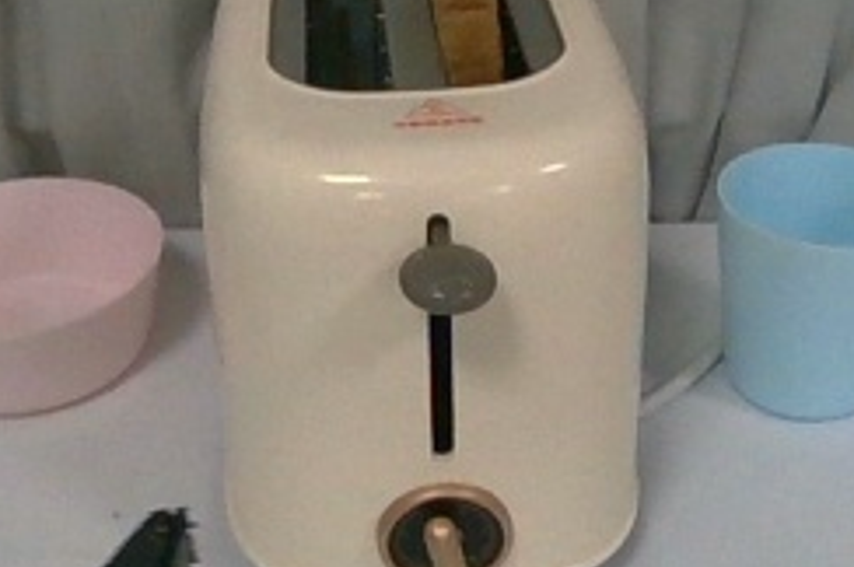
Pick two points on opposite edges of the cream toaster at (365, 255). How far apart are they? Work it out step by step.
Physical size ≈ 12.1 cm
Edges: (208, 255), (645, 255)
Size in the image = 645 - 208 = 437 px
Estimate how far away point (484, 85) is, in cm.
42.0
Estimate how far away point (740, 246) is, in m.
0.490
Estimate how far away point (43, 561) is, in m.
0.460
